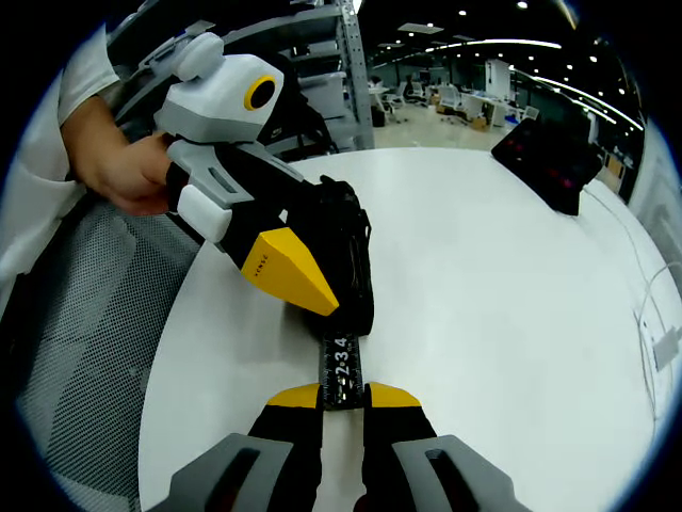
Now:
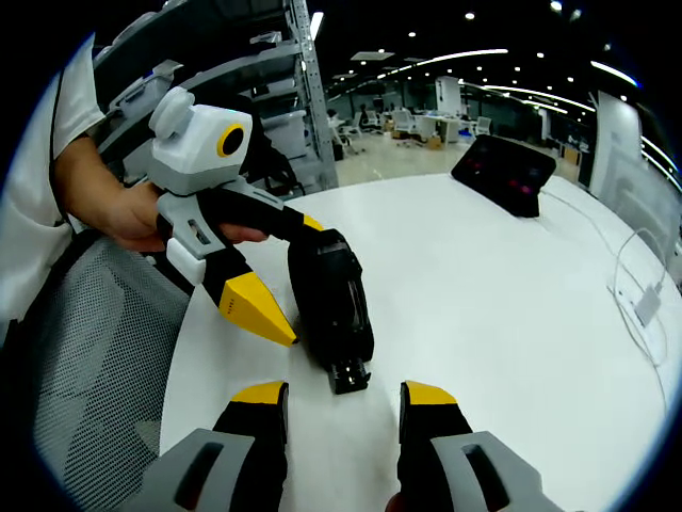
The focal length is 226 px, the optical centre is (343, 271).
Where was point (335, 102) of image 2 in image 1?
[380, 70]
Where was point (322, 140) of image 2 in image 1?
[360, 103]
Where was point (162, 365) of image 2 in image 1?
[163, 313]
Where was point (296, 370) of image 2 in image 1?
[288, 335]
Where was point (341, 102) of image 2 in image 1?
[387, 71]
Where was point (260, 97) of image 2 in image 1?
[300, 57]
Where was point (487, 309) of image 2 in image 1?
[508, 304]
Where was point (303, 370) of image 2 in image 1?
[294, 336]
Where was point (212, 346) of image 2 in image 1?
[212, 297]
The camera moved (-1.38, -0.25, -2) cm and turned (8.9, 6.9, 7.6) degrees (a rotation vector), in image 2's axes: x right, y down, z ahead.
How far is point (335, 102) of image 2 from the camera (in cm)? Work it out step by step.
In image 1: (380, 70)
Lens distortion: too large to triangulate
Depth by eye ≈ 425.7 cm
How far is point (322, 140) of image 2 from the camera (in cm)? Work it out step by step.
In image 1: (360, 103)
Lens distortion: too large to triangulate
Depth by eye ≈ 76.8 cm
